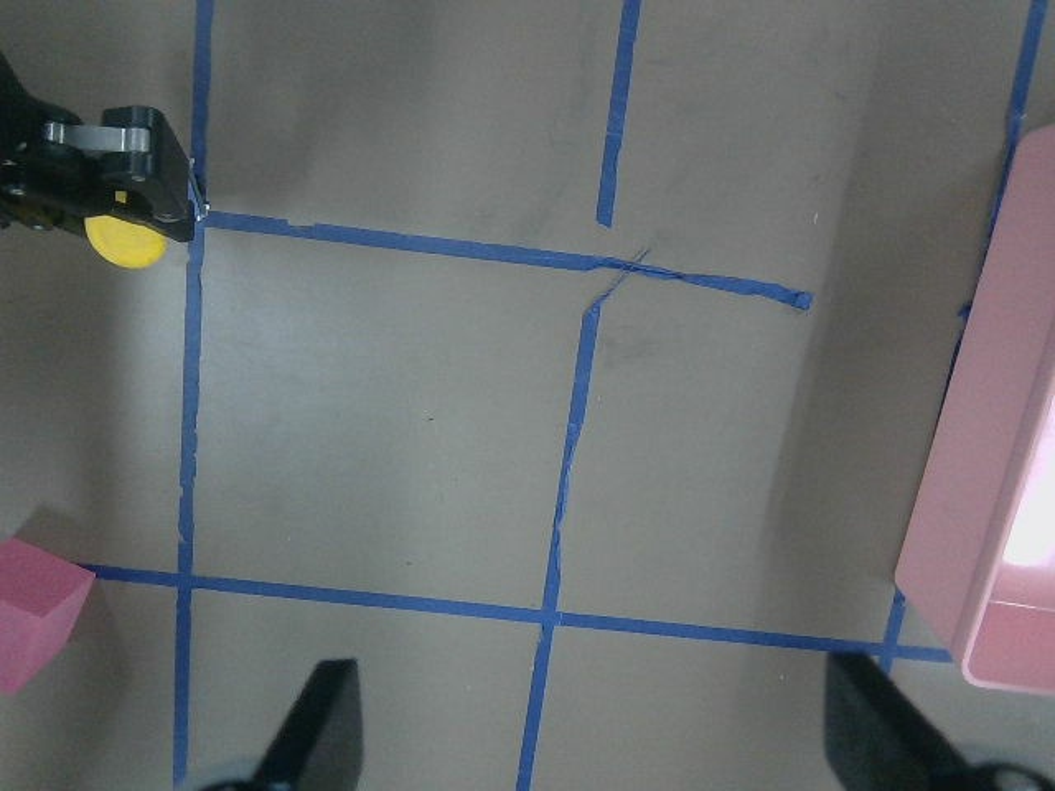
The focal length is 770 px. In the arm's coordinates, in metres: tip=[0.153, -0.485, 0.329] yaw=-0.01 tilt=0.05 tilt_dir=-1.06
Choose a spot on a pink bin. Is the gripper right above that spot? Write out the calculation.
Pink bin: pixel (976, 567)
Where the gripper would land: (540, 413)
Gap right in the picture ≈ 0.235 m
Gap up in the picture ≈ -0.077 m
Picture right, in the arm's axes = (cos(yaw), sin(yaw)) = (cos(-0.01), sin(-0.01)) = (1.000, -0.010)
Picture up, in the arm's axes = (-sin(yaw), cos(yaw)) = (0.010, 1.000)
Move = gap right × picture right + gap up × picture up = 0.235 × (1.000, -0.010) + (-0.077) × (0.010, 1.000) = (0.234, -0.079) m
New position = tip + move = (0.153, -0.485) + (0.234, -0.079) = (0.387, -0.564) m
Length of the move = √(0.234² + (-0.079)²) = 0.247 m
Lined up (within 0.02 m)? 0.247 ≥ 0.02, so no
